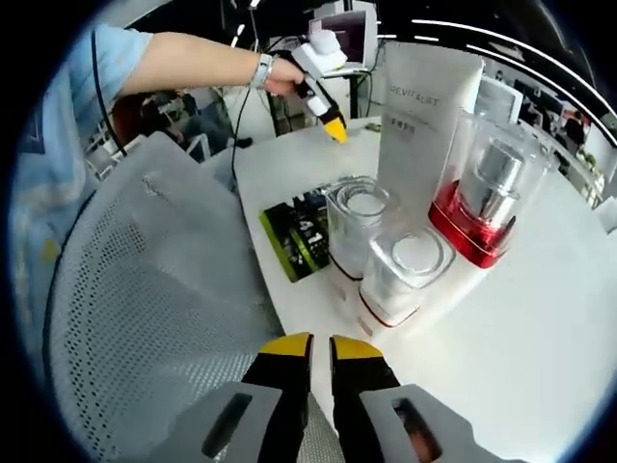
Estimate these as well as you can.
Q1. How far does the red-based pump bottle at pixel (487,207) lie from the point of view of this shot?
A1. 5.4 centimetres

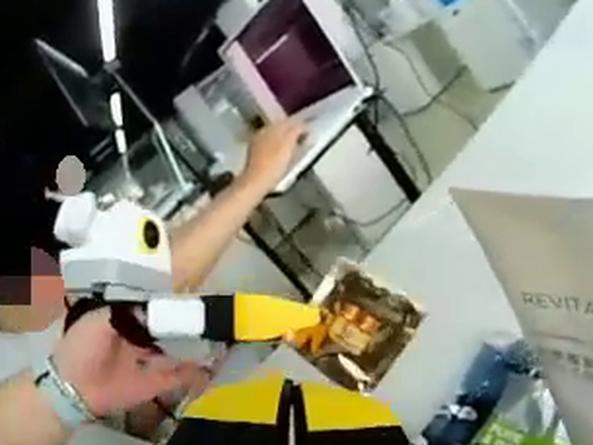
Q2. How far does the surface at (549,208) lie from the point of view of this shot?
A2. 6.2 centimetres

